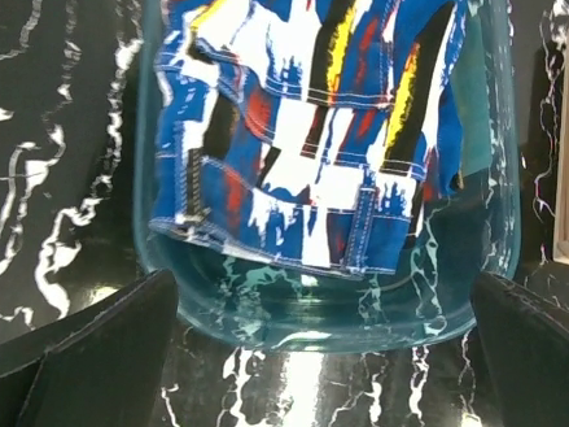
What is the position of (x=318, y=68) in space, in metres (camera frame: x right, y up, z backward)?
(0.025, 0.106, -0.367)

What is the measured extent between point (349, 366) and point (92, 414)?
1.015ft

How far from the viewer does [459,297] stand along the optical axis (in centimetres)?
33.0

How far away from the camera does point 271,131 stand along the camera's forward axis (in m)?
0.355

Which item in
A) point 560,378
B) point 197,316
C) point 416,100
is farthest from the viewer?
point 416,100

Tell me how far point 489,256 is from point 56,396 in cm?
31.1

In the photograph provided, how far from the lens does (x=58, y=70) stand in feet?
1.266

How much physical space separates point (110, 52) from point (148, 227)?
0.175 metres

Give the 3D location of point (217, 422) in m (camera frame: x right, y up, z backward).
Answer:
(-0.047, -0.148, -0.362)

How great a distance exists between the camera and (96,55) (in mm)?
393

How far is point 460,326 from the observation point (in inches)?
12.36

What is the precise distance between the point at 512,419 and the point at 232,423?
28.5 cm

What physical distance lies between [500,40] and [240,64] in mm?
191

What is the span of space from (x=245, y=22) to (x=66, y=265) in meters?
0.207

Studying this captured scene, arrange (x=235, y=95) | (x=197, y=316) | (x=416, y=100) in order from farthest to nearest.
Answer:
(x=416, y=100) → (x=235, y=95) → (x=197, y=316)

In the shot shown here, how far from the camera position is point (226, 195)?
29.3 cm

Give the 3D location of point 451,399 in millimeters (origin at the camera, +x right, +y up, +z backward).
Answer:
(134, -148, -391)

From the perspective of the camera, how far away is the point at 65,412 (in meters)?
0.087

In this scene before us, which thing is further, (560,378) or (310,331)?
(310,331)

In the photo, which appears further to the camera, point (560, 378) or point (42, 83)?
point (42, 83)

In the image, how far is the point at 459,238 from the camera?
37.9cm

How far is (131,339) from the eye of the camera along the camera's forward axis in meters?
0.115

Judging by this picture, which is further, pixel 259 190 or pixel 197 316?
pixel 259 190
